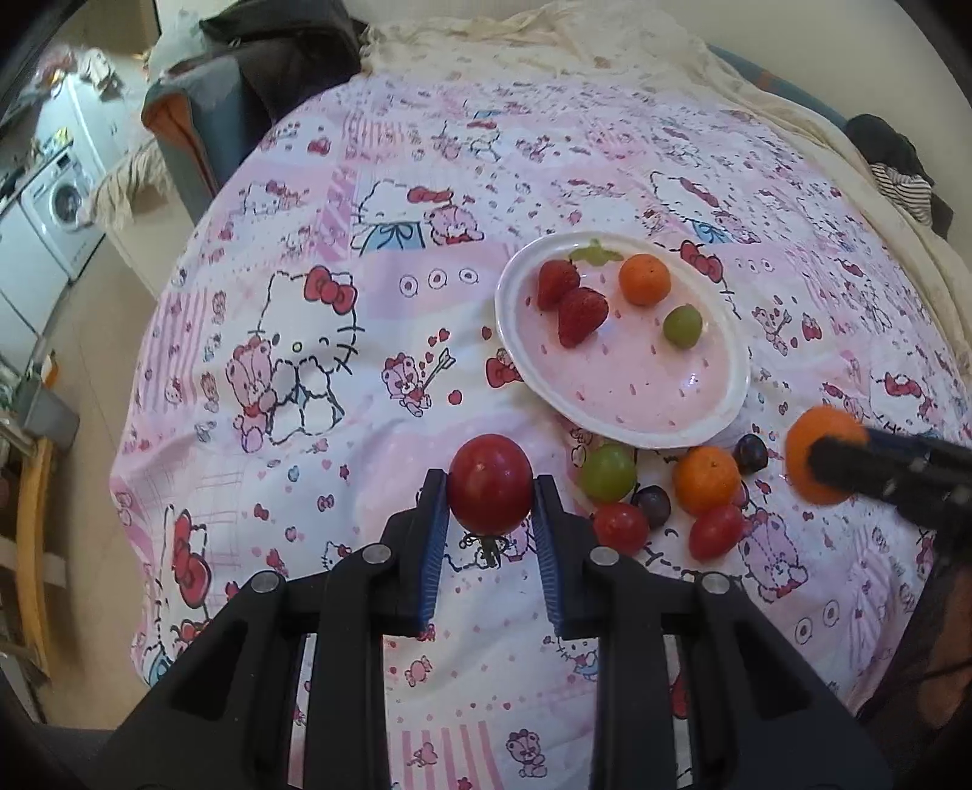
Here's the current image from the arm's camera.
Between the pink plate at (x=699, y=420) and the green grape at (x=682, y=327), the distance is 7.4 centimetres.
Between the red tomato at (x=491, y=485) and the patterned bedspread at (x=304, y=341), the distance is 17.9 centimetres.
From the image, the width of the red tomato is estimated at 2.7 centimetres.
